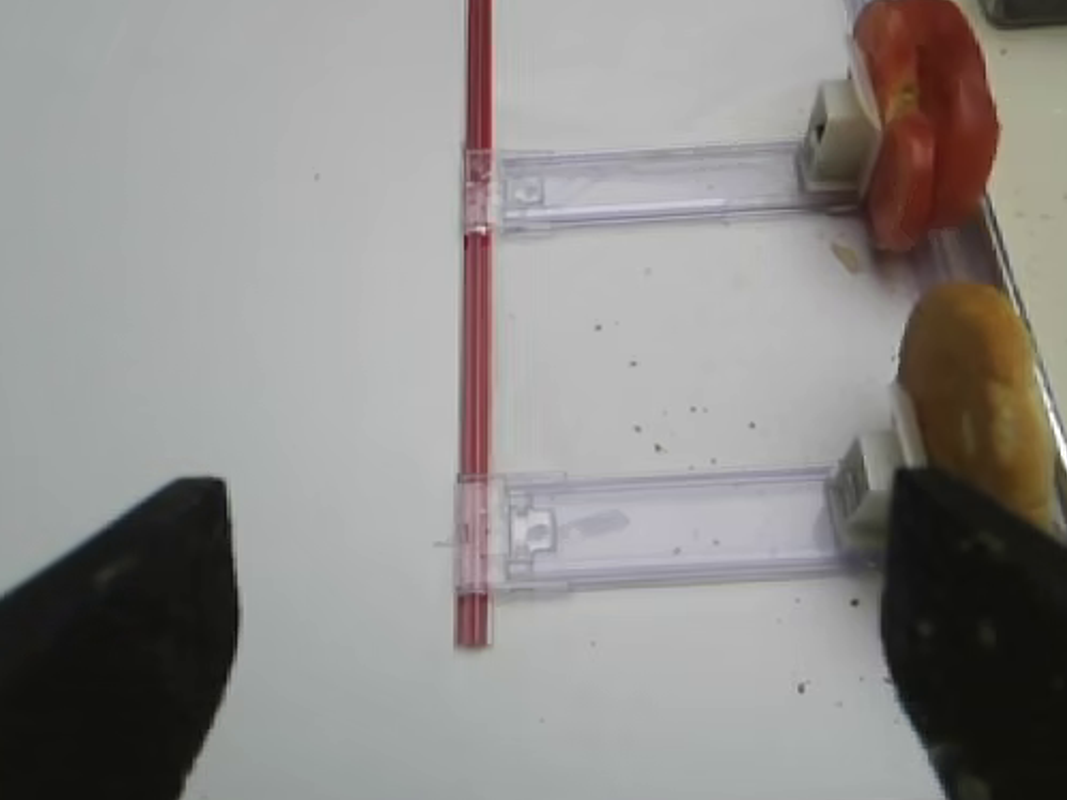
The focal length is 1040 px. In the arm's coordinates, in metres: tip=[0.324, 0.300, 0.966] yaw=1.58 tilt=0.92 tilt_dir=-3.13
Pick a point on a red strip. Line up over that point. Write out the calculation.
Red strip: at (477, 272)
Spot straight below the gripper: (562, 784)
Offset right in the image ≈ -0.028 m
Offset up in the image ≈ 0.175 m
Image right, in the arm's axes = (cos(yaw), sin(yaw)) = (cos(1.58), sin(1.58)) = (-0.009, 1.000)
Image up, in the arm's axes = (-sin(yaw), cos(yaw)) = (-1.000, -0.009)
Move = offset right × image right + offset up × image up = -0.028 × (-0.009, 1.000) + 0.175 × (-1.000, -0.009) = (-0.175, -0.030) m
Goal = tip + move = (0.324, 0.300) + (-0.175, -0.030) = (0.149, 0.270) m
Length of the move = √((-0.175)² + (-0.030)²) = 0.178 m
Lined up already (within 0.02 m)? 0.178 ≥ 0.02, so no
